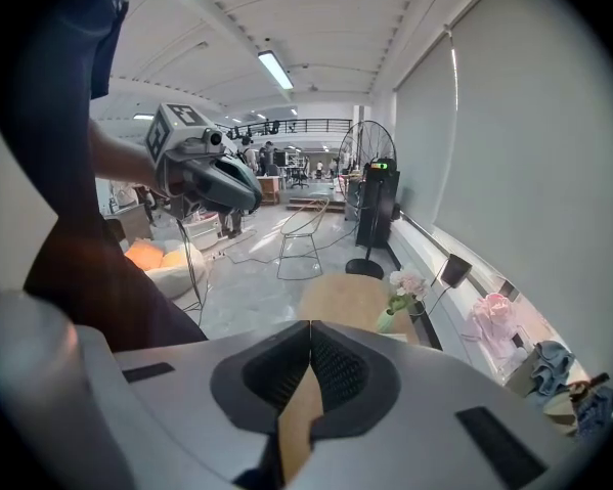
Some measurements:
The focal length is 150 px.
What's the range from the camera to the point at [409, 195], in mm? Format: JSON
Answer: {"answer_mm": 1714}
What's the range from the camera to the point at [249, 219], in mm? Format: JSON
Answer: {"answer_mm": 3074}
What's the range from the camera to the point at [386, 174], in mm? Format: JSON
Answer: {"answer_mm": 1112}
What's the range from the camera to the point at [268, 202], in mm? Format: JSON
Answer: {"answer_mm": 4155}
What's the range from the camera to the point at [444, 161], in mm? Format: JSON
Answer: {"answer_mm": 975}
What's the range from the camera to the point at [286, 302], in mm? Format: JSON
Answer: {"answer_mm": 1251}
